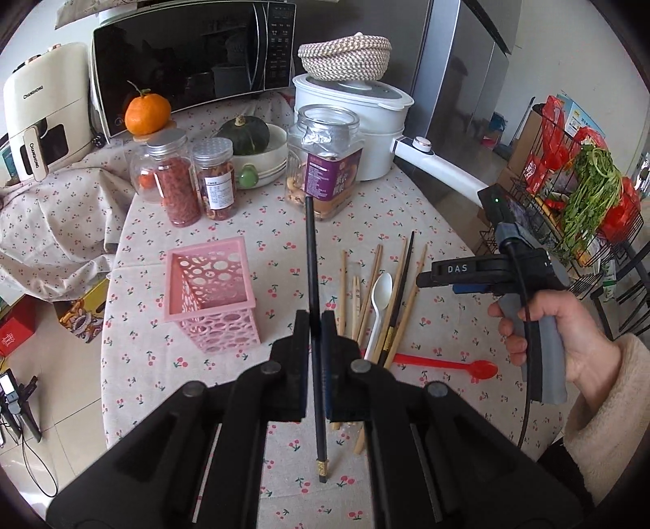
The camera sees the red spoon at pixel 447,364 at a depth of 24.3 centimeters.
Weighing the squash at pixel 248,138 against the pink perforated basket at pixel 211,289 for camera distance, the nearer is the pink perforated basket.
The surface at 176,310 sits 18.5 centimeters from the camera.
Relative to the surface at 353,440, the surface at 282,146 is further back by 19.6 centimeters.
